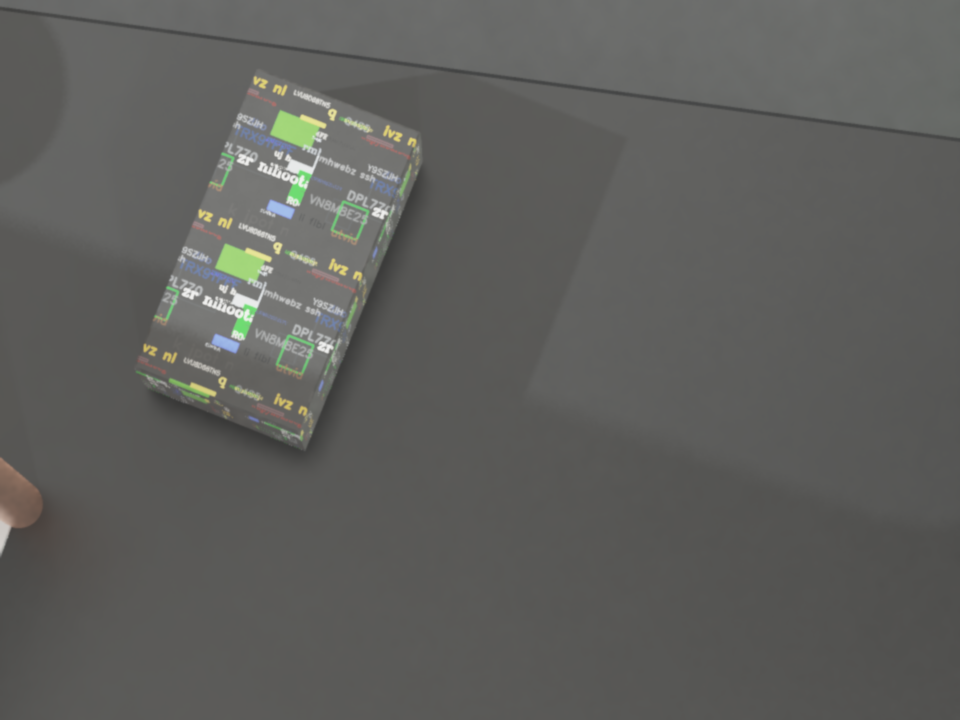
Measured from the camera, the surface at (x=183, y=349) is 1.56 meters away.
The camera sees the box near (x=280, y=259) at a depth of 1.56 meters.
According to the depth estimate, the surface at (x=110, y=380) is 1.62 meters from the camera.
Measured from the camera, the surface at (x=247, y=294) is 1.56 meters away.
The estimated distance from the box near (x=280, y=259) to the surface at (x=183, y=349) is 0.05 meters.
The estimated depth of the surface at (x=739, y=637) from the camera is 1.61 meters.
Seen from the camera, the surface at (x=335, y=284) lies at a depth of 1.56 meters.
